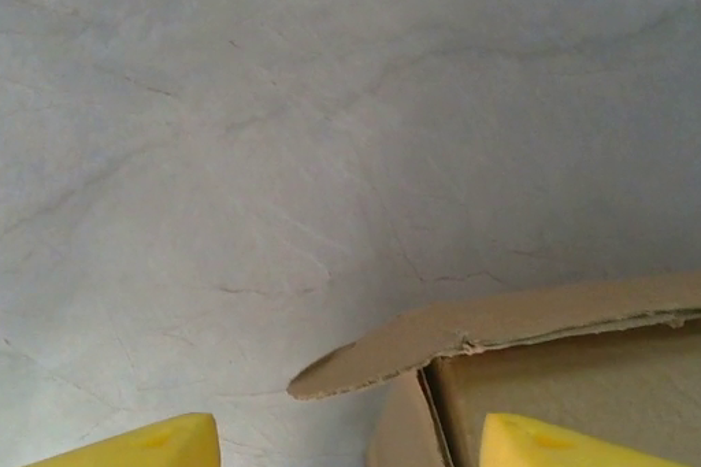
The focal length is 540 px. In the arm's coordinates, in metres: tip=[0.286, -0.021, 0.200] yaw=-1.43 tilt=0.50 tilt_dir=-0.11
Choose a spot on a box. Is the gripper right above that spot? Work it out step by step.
Box: at (670, 367)
Where the gripper would land: (300, 320)
Offset right in the picture: about 0.093 m
Offset up in the picture: about 0.002 m
Picture right, in the arm's axes = (cos(yaw), sin(yaw)) = (cos(-1.43), sin(-1.43)) = (0.140, -0.990)
Picture up, in the arm's axes = (-sin(yaw), cos(yaw)) = (0.990, 0.140)
Move = offset right * picture right + offset up * picture up = 0.093 * (0.140, -0.990) + 0.002 * (0.990, 0.140) = (0.015, -0.092) m
Target = tip + move = (0.286, -0.021) + (0.015, -0.092) = (0.301, -0.113) m
Length of the move = sqrt(0.015^2 + (-0.092)^2) = 0.093 m
Lined up (within 0.02 m)? 0.093 >= 0.02, so no
